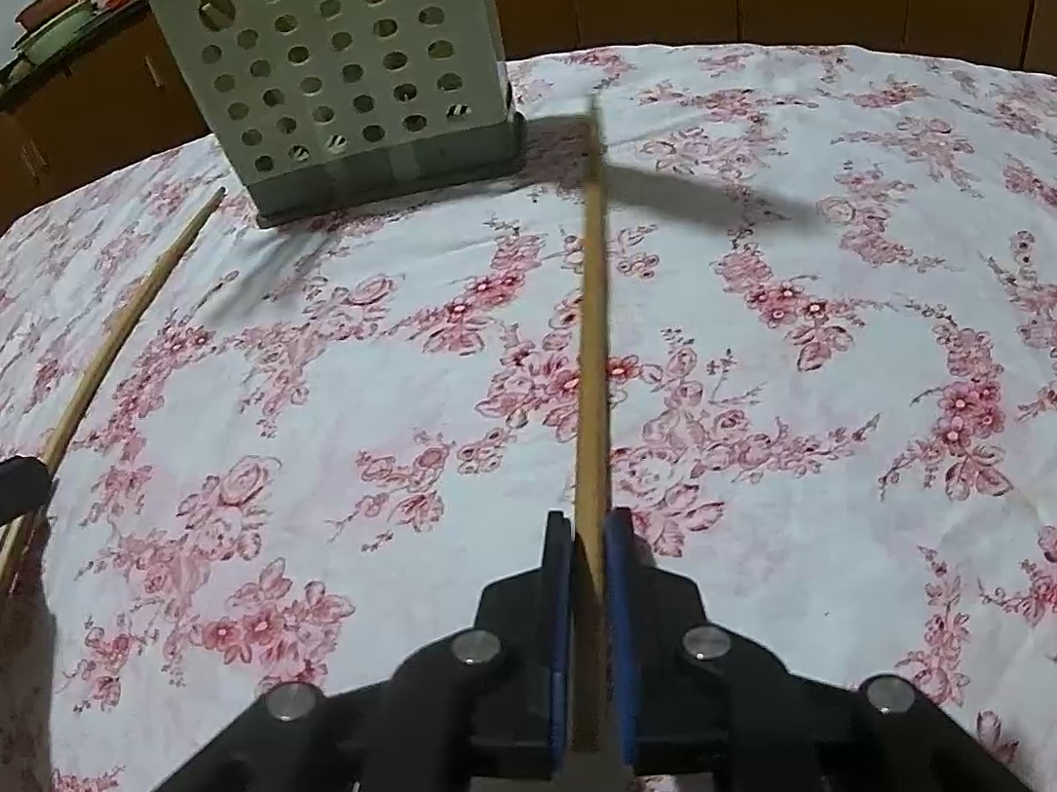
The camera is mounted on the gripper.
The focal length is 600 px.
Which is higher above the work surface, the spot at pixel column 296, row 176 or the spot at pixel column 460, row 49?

The spot at pixel column 460, row 49

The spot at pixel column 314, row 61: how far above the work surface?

6.9 cm

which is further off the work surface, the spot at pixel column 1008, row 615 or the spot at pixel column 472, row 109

The spot at pixel column 472, row 109

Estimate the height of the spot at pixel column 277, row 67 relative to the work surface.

7.2 cm

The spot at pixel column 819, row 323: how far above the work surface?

0.0 cm

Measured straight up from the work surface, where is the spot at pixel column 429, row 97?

4.0 cm

